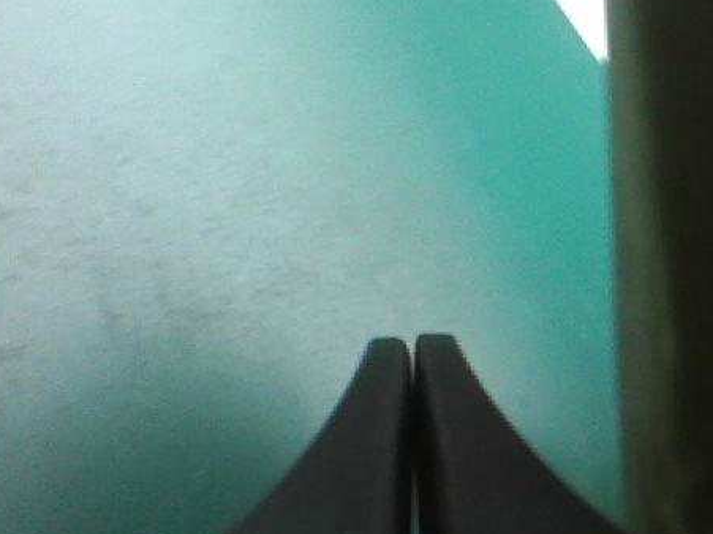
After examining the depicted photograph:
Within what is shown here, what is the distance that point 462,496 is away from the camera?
7.7cm

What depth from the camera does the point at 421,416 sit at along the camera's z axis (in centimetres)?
10.1

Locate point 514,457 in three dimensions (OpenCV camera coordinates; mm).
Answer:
(17, 20, 84)

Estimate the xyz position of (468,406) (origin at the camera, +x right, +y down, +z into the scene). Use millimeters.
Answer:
(13, 17, 94)

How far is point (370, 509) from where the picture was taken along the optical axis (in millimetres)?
75

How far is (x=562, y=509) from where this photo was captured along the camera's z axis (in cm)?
7.4

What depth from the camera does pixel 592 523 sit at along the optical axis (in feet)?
0.234

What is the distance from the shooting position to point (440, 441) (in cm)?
8.8

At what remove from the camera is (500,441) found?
0.286 feet

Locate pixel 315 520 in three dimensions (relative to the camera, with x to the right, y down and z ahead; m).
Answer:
(-0.004, 0.023, 0.074)

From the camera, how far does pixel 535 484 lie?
3.08 inches

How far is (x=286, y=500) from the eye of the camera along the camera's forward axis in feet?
0.257
